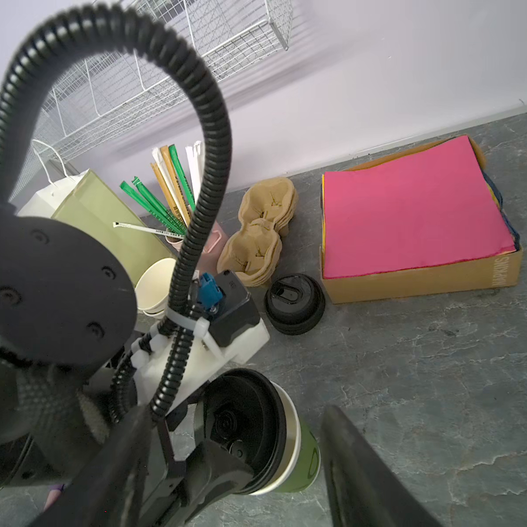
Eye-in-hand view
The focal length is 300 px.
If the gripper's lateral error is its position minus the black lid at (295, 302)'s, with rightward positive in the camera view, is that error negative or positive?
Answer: Negative
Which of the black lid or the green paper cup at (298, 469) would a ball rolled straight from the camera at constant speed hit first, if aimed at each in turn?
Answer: The green paper cup
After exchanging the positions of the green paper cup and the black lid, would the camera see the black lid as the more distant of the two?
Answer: No
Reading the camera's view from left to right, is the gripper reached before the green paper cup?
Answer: Yes
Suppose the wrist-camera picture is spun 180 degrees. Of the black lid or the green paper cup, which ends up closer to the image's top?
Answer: The green paper cup
